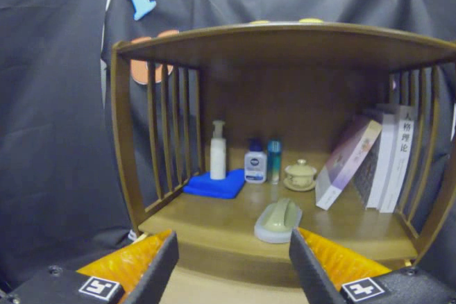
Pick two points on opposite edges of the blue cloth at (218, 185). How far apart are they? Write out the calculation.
Actual span ≈ 16.0 cm
Endpoints: (183, 190), (244, 182)
Span in the image = √((244 - 183)² + (190 - 182)²) = 62 px
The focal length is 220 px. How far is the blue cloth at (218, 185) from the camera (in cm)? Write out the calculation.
Distance from the camera = focal length × actual span / span in the image = 220 × 16.0 / 62 = 56.8 cm
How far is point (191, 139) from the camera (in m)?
0.640
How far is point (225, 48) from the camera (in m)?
0.353
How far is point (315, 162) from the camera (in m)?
0.598
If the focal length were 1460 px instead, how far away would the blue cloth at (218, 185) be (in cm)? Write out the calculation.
Distance from the camera = focal length × actual span / span in the image = 1460 × 16.0 / 62 = 376.8 cm
